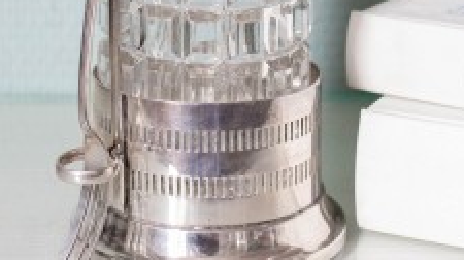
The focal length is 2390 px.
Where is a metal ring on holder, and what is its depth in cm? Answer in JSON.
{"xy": [81, 172], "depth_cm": 84.3}
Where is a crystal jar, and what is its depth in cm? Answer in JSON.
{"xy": [203, 40], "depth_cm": 85.9}
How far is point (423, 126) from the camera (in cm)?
87.9
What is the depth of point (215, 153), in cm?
84.5
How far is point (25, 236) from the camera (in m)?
0.905
